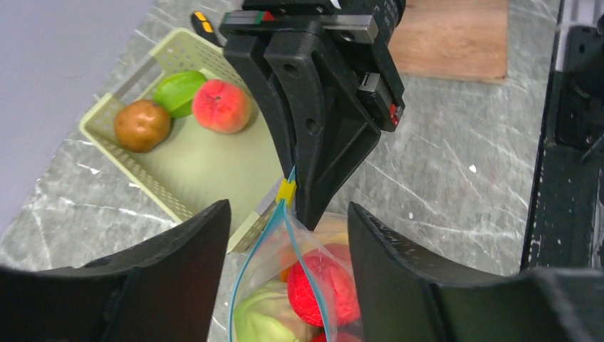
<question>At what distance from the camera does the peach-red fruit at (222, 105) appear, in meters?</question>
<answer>roughly 0.417 m</answer>
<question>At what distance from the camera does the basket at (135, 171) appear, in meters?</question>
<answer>roughly 0.408 m</answer>
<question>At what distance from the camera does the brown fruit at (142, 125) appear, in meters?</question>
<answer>roughly 0.429 m</answer>
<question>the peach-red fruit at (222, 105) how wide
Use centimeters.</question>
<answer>roughly 8.0 cm</answer>
